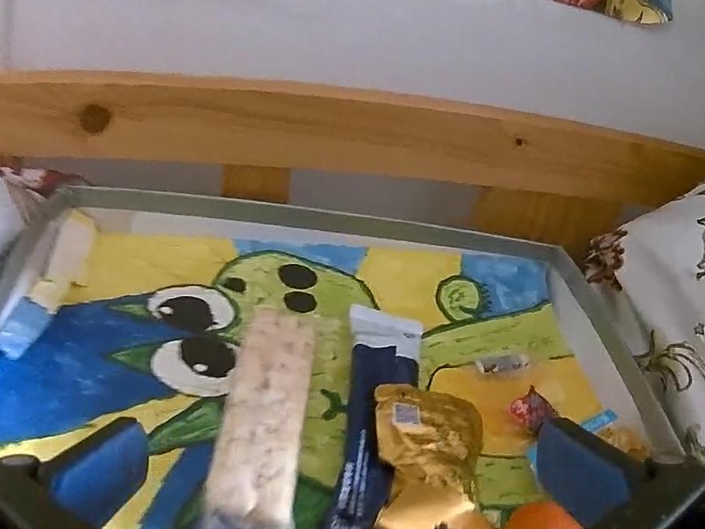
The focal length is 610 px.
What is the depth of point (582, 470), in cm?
11.2
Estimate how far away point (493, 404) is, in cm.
32.6
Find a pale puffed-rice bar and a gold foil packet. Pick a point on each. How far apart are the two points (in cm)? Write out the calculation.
Pale puffed-rice bar: pixel (257, 448), depth ≈ 24.1 cm
Gold foil packet: pixel (431, 437), depth ≈ 28.1 cm
Offset across the image ≈ 7.7 cm
Depth offset = 28.1 − 24.1 = 4.0 cm
Straight-line distance = √(offset across the image² + depth offset²) = √(7.7² + 4.0²) = 8.7 cm
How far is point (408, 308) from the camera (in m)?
0.384
